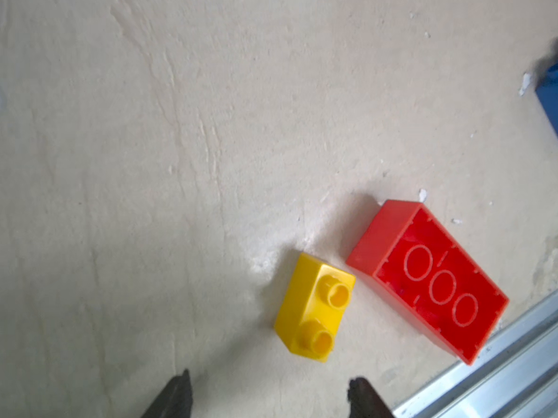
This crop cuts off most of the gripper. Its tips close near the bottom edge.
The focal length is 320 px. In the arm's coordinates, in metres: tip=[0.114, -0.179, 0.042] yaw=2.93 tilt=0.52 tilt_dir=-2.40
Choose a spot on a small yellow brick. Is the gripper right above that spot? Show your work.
Small yellow brick: at (314, 307)
Spot straight below the gripper: (252, 353)
Gap right in the picture ≈ 0.019 m
Gap up in the picture ≈ 0.020 m
Picture right, in the arm's axes = (cos(yaw), sin(yaw)) = (cos(2.93), sin(2.93)) = (-0.978, 0.210)
Picture up, in the arm's axes = (-sin(yaw), cos(yaw)) = (-0.210, -0.978)
Move = gap right × picture right + gap up × picture up = 0.019 × (-0.978, 0.210) + 0.020 × (-0.210, -0.978) = (-0.023, -0.016) m
Target = tip + move = (0.114, -0.179) + (-0.023, -0.016) = (0.091, -0.195) m
Length of the move = √((-0.023)² + (-0.016)²) = 0.028 m
Lined up (within 0.02 m)? 0.028 ≥ 0.02, so no
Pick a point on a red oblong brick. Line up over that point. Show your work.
Red oblong brick: at (429, 280)
Spot straight below the gripper: (252, 353)
Gap right in the picture ≈ 0.065 m
Gap up in the picture ≈ 0.026 m
Picture right, in the arm's axes = (cos(yaw), sin(yaw)) = (cos(2.93), sin(2.93)) = (-0.978, 0.210)
Picture up, in the arm's axes = (-sin(yaw), cos(yaw)) = (-0.210, -0.978)
Move = gap right × picture right + gap up × picture up = 0.065 × (-0.978, 0.210) + 0.026 × (-0.210, -0.978) = (-0.069, -0.012) m
Target = tip + move = (0.114, -0.179) + (-0.069, -0.012) = (0.045, -0.191) m
Length of the move = √((-0.069)² + (-0.012)²) = 0.070 m
Lined up already (within 0.02 m)? 0.070 ≥ 0.02, so no
